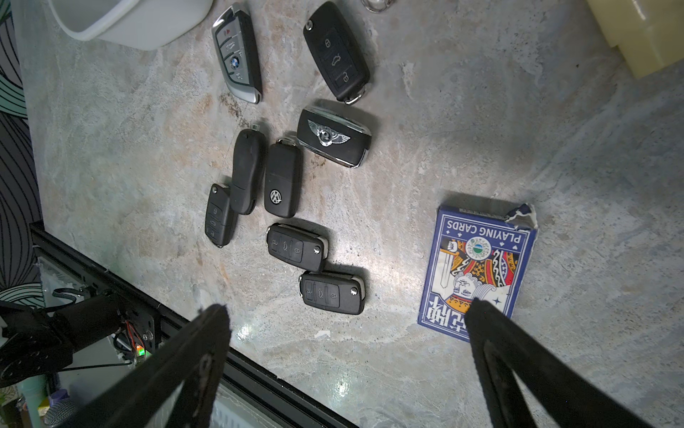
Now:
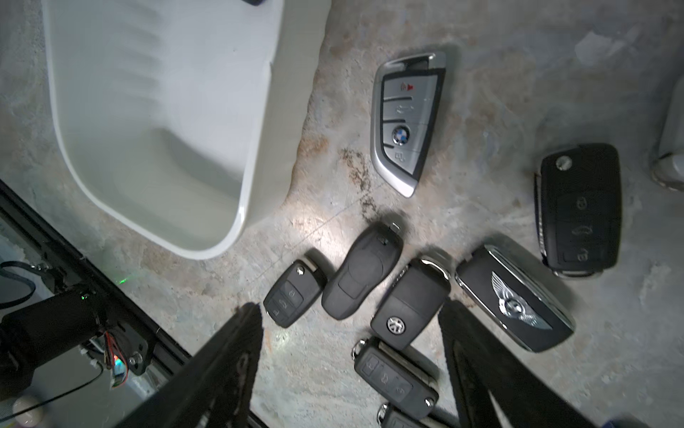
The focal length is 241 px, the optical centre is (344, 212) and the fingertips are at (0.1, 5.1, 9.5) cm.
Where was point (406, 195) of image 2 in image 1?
[254, 101]
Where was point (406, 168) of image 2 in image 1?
[244, 82]
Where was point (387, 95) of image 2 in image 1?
[220, 42]
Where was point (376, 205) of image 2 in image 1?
[248, 123]
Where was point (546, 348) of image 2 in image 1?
[361, 159]
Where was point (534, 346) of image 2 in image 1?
[353, 160]
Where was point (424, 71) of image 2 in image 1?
[232, 18]
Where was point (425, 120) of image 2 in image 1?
[242, 45]
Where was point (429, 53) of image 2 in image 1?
[230, 6]
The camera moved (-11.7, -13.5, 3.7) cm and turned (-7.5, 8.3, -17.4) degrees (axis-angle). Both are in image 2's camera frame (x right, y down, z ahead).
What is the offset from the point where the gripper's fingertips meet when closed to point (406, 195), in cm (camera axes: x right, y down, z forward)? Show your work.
Match in image 1: (254, 101)
Lens distortion: small
Corrected for the turn = (254, 101) rotated by (7.5, -8.3, 17.4) degrees = (252, 20)
Shift in y = 20 - 195 = -175 px
Pixels from centre = 20 - 212 = -192 px
Depth = (focal length * move down - pixels from centre * move ahead) / shift = (241 * (-13.5) - (-192) * 3.7) / (-175) = (-3253.5 - (-710.4)) / (-175) = -2543.1 / (-175) = 14.5 cm
Right of the camera = (x - centre x) * depth / focal length = (406 - 344) * 14.5 / 241 = 3.7 cm
Down from the camera = (y - centre y) * depth / focal length = (195 - 212) * 14.5 / 241 = -1.0 cm
From the fingertips = (right, down, depth) - fingertips = (3.7, -1.0, 14.5) - (0.1, 5.1, 9.5) = (3.6, -6.1, 5.0) cm
Between the fingers? no
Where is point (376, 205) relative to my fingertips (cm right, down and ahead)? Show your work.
Match in image 1: (248, 123)
Lens distortion: small
Corrected for the turn = (248, 123) rotated by (7.5, -8.3, 17.4) degrees = (238, 43)
Shift in y = 43 - 205 = -162 px
Pixels from centre = 43 - 212 = -169 px
Depth = (focal length * move down - pixels from centre * move ahead) / shift = (241 * (-13.5) - (-169) * 3.7) / (-162) = (-3253.5 - (-625.3)) / (-162) = -2628.2 / (-162) = 16.2 cm
Right of the camera = (x - centre x) * depth / focal length = (376 - 344) * 16.2 / 241 = 2.2 cm
Down from the camera = (y - centre y) * depth / focal length = (205 - 212) * 16.2 / 241 = -0.5 cm
From the fingertips = (right, down, depth) - fingertips = (2.2, -0.5, 16.2) - (0.1, 5.1, 9.5) = (2.1, -5.6, 6.7) cm
Between the fingers? no
